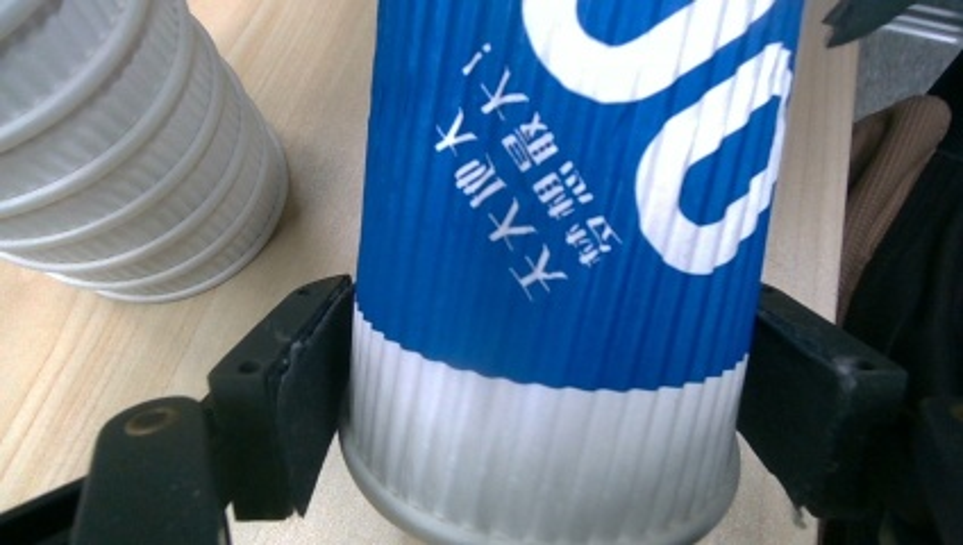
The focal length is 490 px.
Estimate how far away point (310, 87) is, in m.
0.18
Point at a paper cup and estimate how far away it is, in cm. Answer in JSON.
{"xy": [580, 119], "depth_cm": 5.3}
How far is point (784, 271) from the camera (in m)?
0.16
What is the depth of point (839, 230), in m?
0.17
